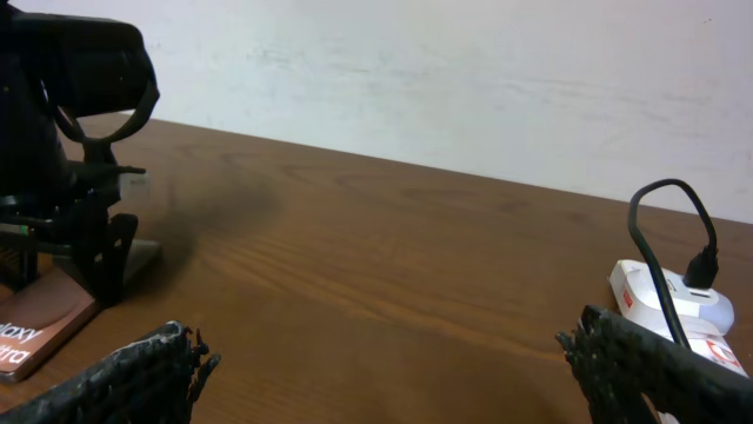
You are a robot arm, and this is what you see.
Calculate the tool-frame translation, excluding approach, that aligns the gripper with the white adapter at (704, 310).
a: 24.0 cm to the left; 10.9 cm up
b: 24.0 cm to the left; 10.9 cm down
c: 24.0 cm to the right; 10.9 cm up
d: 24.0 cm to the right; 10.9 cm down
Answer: d
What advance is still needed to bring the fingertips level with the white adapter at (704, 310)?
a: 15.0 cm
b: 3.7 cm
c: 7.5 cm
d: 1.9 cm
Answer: a
